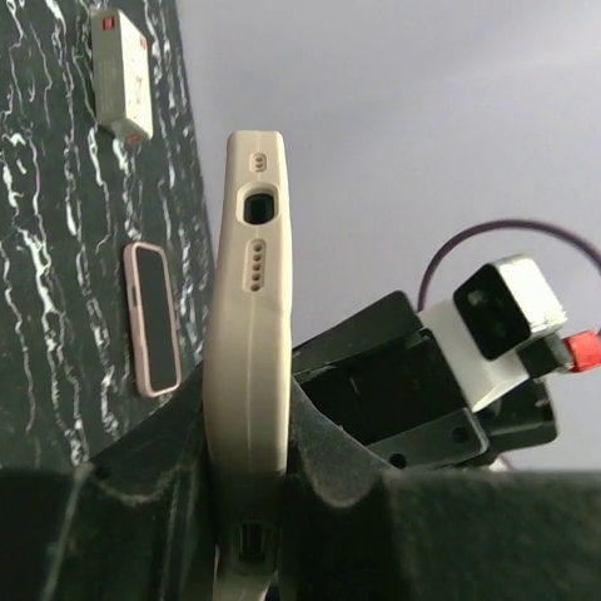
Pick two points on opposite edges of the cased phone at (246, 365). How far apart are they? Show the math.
Physical size ≈ 1.3 cm
Edge pixels: (204, 365), (291, 365)
Apparent size = 291 - 204 = 87 px
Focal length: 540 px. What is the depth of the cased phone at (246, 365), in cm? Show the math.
Distance = focal length * physical size / apparent size = 540 * 1.3 / 87 = 8.1 cm
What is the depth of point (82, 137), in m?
0.482
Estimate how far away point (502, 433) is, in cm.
32.6
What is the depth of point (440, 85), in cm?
72.1
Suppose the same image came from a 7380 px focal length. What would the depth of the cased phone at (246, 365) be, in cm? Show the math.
Distance = focal length * physical size / apparent size = 7380 * 1.3 / 87 = 110.3 cm
